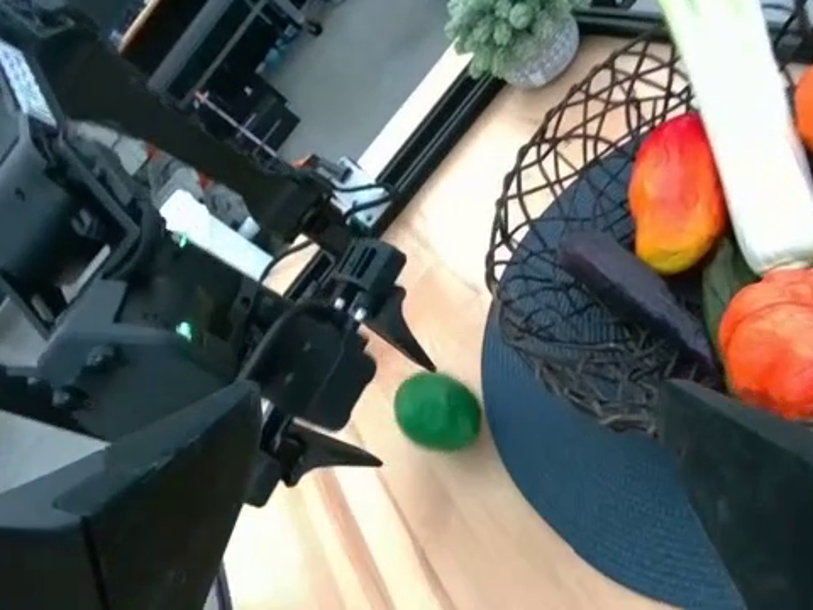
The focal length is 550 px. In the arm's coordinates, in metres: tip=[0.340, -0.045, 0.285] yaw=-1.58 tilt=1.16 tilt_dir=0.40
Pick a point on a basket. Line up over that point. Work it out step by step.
Basket: at (607, 204)
Going straight down, the gripper lands at: (801, 592)
Error right in the picture ≈ -0.026 m
Error up in the picture ≈ 0.292 m
Picture right, in the arm's axes = (cos(yaw), sin(yaw)) = (cos(-1.58), sin(-1.58)) = (-0.009, -1.000)
Picture up, in the arm's axes = (-sin(yaw), cos(yaw)) = (1.000, -0.009)
Move = error right * picture right + error up * picture up = -0.026 * (-0.009, -1.000) + 0.292 * (1.000, -0.009) = (0.292, 0.023) m
Target = tip + move = (0.340, -0.045) + (0.292, 0.023) = (0.632, -0.022) m
Distance to move = sqrt(0.292^2 + 0.023^2) = 0.293 m
Lined up before moving (within 0.02 m)? 0.293 >= 0.02, so no
